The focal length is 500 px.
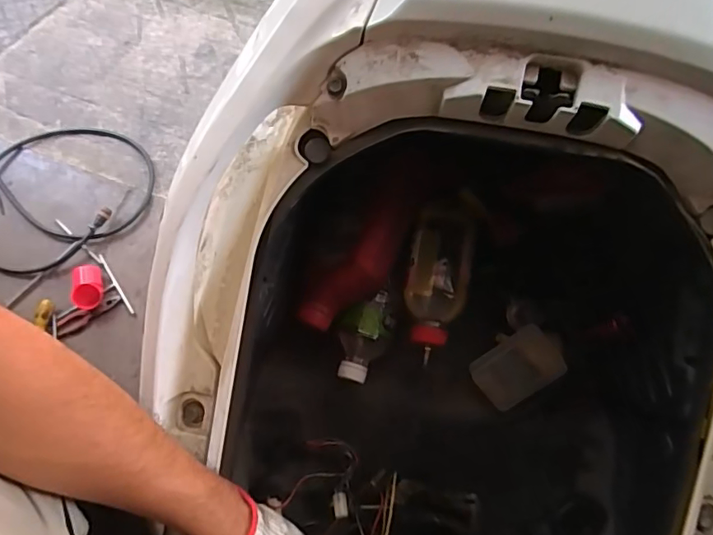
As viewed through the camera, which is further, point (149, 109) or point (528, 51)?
point (149, 109)

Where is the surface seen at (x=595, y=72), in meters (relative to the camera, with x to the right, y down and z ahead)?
(0.170, -0.139, 0.356)

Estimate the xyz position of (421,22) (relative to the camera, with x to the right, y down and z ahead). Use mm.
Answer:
(46, -173, 354)

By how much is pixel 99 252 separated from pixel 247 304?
3.842 ft

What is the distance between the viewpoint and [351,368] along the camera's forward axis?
567 millimetres

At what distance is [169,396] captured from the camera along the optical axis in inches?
17.66

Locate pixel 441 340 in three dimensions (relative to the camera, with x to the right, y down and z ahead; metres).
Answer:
(0.095, 0.081, 0.557)

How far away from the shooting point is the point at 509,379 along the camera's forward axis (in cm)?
58.5

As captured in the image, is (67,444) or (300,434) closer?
(67,444)

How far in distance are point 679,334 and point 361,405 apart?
0.350m

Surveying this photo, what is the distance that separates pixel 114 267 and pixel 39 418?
1207 millimetres

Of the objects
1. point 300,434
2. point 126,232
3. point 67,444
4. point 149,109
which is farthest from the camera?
point 149,109

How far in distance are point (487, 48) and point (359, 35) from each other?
9.3 cm

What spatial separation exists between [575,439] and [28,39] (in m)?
2.022

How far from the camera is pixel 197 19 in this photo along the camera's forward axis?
1.895m

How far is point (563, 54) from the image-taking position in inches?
13.90

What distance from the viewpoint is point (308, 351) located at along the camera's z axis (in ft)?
1.928

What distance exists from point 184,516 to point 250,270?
193 mm

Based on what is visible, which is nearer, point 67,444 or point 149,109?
point 67,444

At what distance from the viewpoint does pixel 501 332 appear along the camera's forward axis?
604mm

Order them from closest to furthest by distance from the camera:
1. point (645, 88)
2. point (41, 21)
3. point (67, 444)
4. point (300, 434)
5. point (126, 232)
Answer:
point (67, 444)
point (645, 88)
point (300, 434)
point (126, 232)
point (41, 21)

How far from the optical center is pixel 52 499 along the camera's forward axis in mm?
343

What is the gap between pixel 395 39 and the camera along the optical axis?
14.41 inches
